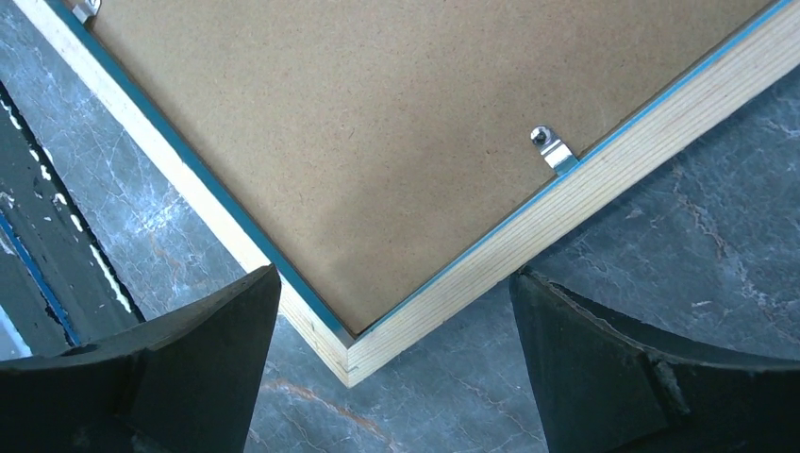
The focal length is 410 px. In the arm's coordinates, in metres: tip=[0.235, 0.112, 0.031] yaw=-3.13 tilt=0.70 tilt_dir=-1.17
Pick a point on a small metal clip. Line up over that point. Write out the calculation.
Small metal clip: at (554, 150)
Where the gripper would land: (407, 259)
Error right in the picture ≈ 0.052 m
Error up in the picture ≈ 0.044 m
Picture right, in the arm's axes = (cos(yaw), sin(yaw)) = (cos(-3.13), sin(-3.13)) = (-1.000, -0.012)
Picture up, in the arm's axes = (-sin(yaw), cos(yaw)) = (0.012, -1.000)
Move = error right × picture right + error up × picture up = 0.052 × (-1.000, -0.012) + 0.044 × (0.012, -1.000) = (-0.051, -0.045) m
Target = tip + move = (0.235, 0.112) + (-0.051, -0.045) = (0.184, 0.067) m
Distance to move = √((-0.051)² + (-0.045)²) = 0.068 m
Lined up before the move (within 0.02 m)? 0.068 ≥ 0.02, so no
